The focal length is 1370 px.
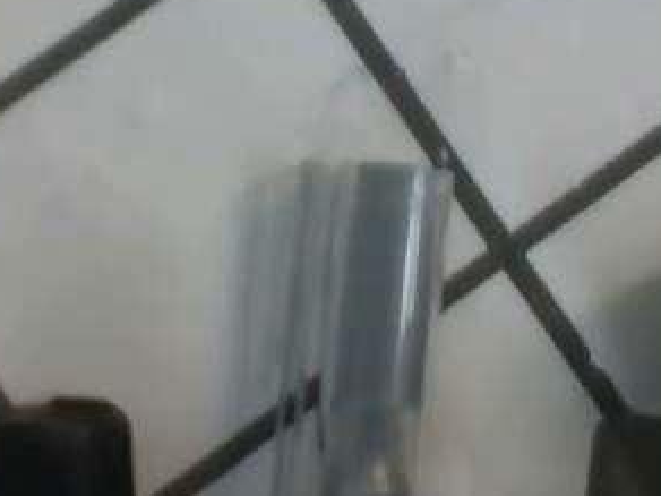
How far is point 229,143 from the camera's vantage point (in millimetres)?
128

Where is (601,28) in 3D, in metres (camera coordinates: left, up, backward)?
(-0.026, 0.021, -0.134)

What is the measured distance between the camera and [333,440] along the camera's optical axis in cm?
12.7

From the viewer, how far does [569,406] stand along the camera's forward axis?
0.135 meters

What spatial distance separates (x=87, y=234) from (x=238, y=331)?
0.017m

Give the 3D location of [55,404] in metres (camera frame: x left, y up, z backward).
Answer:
(0.025, -0.014, -0.123)

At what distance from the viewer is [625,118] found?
0.135 metres

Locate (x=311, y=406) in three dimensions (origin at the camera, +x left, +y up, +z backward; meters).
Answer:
(0.002, -0.015, -0.130)

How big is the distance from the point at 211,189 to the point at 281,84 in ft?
0.039

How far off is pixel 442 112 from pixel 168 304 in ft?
0.104

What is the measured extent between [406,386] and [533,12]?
0.038m

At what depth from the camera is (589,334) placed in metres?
0.135

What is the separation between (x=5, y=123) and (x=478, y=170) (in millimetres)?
45

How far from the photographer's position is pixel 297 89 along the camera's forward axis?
12.9 cm

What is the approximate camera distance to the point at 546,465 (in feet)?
0.442

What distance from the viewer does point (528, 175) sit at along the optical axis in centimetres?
13.3

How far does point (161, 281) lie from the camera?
0.419ft
